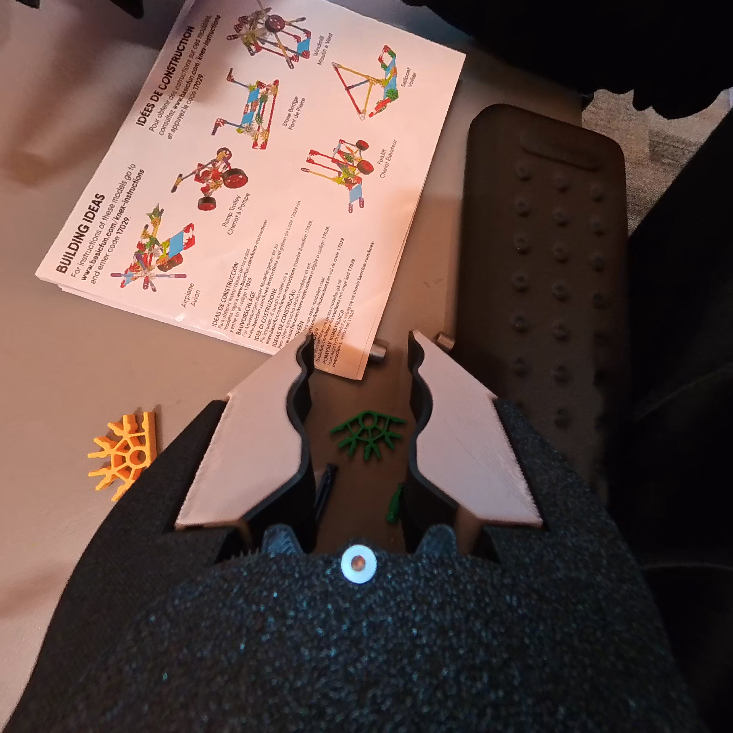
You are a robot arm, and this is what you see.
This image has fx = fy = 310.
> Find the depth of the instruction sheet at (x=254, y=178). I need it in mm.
~151 millimeters
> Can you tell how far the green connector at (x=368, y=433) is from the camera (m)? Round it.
~0.15 meters
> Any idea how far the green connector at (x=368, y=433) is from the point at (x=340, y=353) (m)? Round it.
~0.04 meters
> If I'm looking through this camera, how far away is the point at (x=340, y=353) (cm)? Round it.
~16 centimeters
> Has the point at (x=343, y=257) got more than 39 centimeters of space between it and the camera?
No
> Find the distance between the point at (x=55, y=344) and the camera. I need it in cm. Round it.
~14 centimeters
